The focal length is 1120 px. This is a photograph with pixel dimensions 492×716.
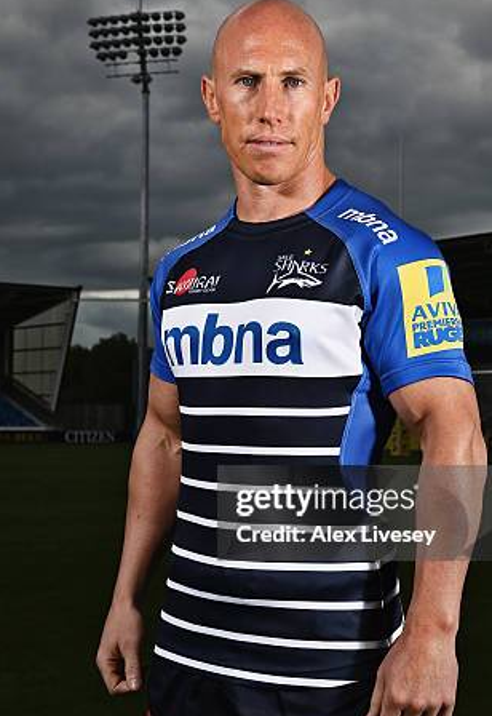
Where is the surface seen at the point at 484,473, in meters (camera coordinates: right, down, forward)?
(0.46, 0.22, 2.13)

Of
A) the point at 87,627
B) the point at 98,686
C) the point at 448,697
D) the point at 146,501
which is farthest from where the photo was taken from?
the point at 87,627

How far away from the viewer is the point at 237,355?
2281 millimetres

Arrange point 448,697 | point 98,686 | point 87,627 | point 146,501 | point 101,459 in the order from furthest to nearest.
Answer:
point 101,459, point 87,627, point 98,686, point 146,501, point 448,697

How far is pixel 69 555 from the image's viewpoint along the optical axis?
1185cm

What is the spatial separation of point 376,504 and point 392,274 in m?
0.46

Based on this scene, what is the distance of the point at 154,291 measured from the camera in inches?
105

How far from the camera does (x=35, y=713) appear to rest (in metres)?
5.95

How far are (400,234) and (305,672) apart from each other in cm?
88

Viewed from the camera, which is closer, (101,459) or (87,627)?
(87,627)

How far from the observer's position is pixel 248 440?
2246mm

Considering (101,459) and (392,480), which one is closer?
(392,480)

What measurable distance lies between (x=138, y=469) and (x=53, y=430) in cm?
4973

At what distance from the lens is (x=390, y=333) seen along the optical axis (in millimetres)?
2150

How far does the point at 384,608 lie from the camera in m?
2.20

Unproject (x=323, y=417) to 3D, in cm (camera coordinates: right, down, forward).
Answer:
(15, 12, 219)

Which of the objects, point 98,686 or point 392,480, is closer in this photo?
point 392,480

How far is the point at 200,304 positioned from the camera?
2398 millimetres

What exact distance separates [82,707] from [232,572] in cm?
418

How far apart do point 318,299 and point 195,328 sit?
320mm

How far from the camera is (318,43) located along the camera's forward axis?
236 cm

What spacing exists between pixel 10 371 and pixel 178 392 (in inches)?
2267

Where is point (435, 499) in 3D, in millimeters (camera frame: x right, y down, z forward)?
(362, 270, 2124)
